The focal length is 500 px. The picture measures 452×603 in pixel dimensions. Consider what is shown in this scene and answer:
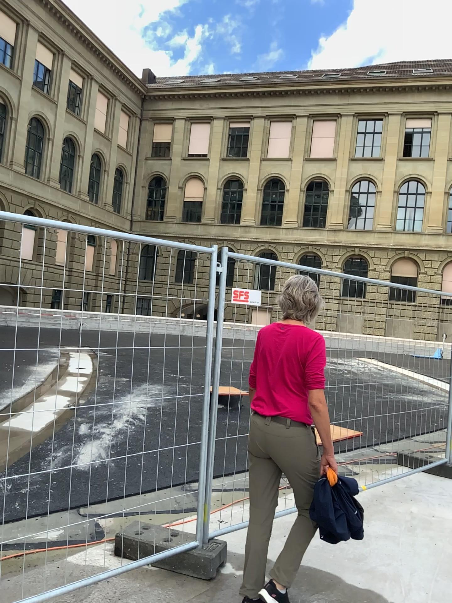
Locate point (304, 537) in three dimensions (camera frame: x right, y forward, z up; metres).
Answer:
(0.41, 2.65, -1.25)

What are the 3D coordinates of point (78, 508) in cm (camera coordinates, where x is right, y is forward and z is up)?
(-112, 375, -156)

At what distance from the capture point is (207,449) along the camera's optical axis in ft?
10.1

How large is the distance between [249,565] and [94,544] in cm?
120

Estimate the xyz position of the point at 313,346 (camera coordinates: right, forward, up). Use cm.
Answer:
(44, 254, -24)

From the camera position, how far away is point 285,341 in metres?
2.57

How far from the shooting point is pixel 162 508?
3887 mm

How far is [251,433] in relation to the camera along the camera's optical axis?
2637 millimetres

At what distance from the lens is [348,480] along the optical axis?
2576mm

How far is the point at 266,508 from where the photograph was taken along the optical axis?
8.84ft

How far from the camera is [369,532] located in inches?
149

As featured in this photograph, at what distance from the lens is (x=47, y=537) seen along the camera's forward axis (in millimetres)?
3281

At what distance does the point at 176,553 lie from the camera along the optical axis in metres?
3.00

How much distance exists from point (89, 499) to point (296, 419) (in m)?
2.09
